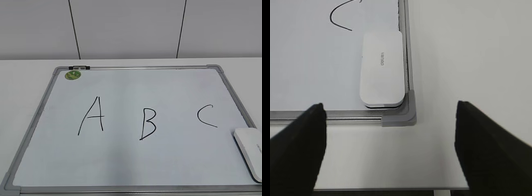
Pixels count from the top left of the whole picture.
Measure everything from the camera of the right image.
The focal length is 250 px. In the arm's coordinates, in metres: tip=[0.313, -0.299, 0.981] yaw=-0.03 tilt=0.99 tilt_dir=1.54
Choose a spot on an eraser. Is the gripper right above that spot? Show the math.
Eraser: pixel (381, 69)
Spot straight below the gripper: (386, 181)
Error right in the picture ≈ -0.006 m
Error up in the picture ≈ 0.139 m
Picture right, in the arm's axes = (cos(yaw), sin(yaw)) = (cos(-0.03), sin(-0.03)) = (1.000, -0.030)
Picture up, in the arm's axes = (-sin(yaw), cos(yaw)) = (0.030, 1.000)
Move = error right × picture right + error up × picture up = -0.006 × (1.000, -0.030) + 0.139 × (0.030, 1.000) = (-0.002, 0.139) m
Goal = tip + move = (0.313, -0.299) + (-0.002, 0.139) = (0.311, -0.160) m
Distance to move = √((-0.002)² + 0.139²) = 0.139 m
Lined up (within 0.02 m)? 0.139 ≥ 0.02, so no
